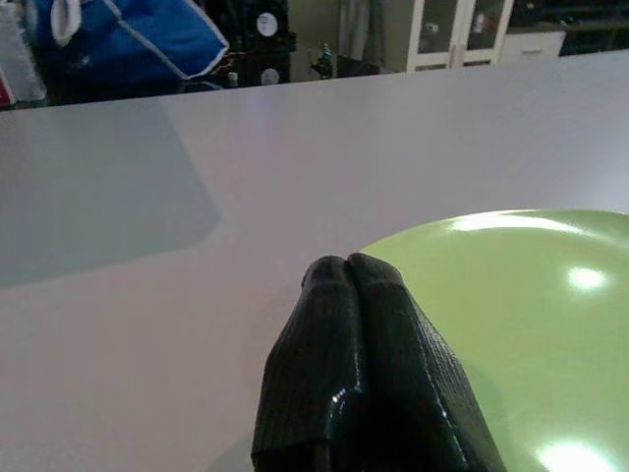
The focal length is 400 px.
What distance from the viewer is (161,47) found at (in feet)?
2.041

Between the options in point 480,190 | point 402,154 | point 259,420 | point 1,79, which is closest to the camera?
point 259,420

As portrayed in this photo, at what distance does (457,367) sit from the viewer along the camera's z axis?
0.069 m

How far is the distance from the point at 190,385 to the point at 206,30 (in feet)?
2.189

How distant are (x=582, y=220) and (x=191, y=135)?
34.3 cm

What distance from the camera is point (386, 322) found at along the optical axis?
0.069m

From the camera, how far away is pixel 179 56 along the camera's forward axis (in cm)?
64.3

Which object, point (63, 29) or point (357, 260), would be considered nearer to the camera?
point (357, 260)

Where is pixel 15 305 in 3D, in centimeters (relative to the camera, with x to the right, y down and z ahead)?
(-14.6, 3.3, 19.2)

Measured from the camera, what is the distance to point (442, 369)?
0.064 metres

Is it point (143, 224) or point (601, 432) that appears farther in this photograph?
point (143, 224)

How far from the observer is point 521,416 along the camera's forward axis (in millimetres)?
120

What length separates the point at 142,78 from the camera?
24.77 inches

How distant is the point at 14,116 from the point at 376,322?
563 mm

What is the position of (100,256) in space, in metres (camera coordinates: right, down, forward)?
(-0.123, 0.011, 0.226)

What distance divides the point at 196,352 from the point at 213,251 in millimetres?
75

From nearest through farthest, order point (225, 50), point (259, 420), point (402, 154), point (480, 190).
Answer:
point (259, 420)
point (480, 190)
point (402, 154)
point (225, 50)

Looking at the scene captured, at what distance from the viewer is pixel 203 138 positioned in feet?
1.291

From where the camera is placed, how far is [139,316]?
7.27 inches

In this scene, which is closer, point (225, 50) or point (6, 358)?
point (6, 358)

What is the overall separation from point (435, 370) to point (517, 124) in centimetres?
42.4

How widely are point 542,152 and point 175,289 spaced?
1.060 feet

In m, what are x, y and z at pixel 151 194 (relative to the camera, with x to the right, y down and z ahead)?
(-0.122, -0.031, 0.293)
